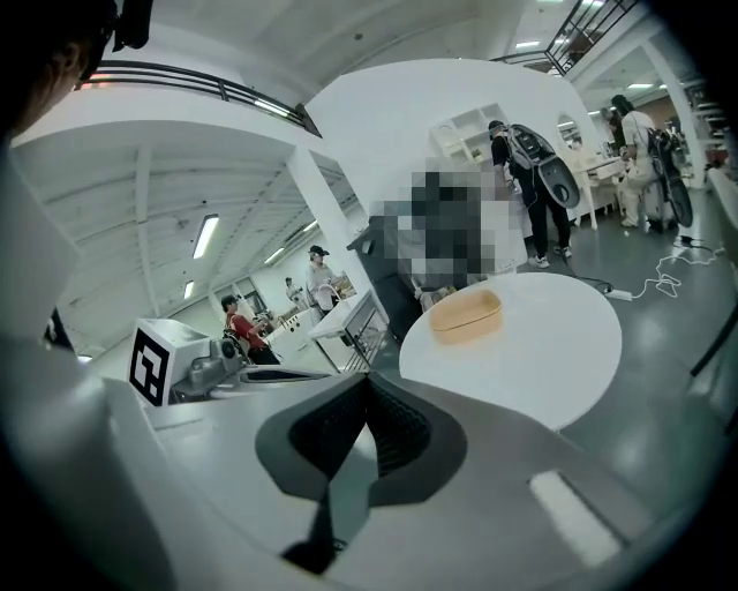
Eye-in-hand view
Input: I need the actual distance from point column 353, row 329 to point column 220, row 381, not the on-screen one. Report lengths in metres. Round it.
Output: The distance is about 1.46 m.
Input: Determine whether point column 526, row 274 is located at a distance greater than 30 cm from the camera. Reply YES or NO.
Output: YES.
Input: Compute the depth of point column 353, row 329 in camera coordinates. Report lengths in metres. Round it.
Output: Its depth is about 1.55 m.
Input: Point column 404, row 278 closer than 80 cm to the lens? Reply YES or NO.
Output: NO.
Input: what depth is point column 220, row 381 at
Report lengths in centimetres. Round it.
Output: It's 11 cm away.
